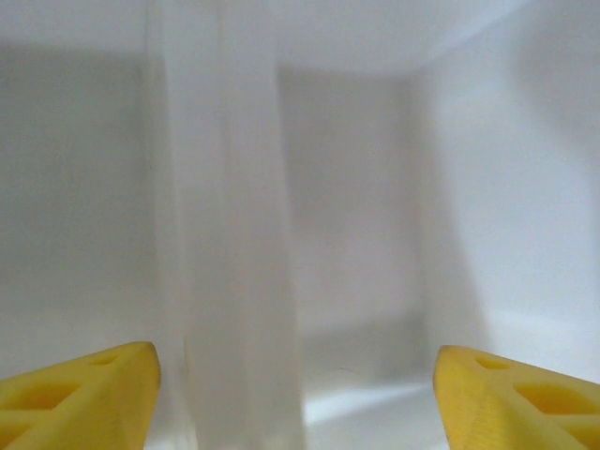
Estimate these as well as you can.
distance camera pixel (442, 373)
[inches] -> 3.5 in.
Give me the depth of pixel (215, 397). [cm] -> 6.9 cm.
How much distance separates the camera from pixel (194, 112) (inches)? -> 2.7 in.
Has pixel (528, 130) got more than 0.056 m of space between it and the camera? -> Yes.
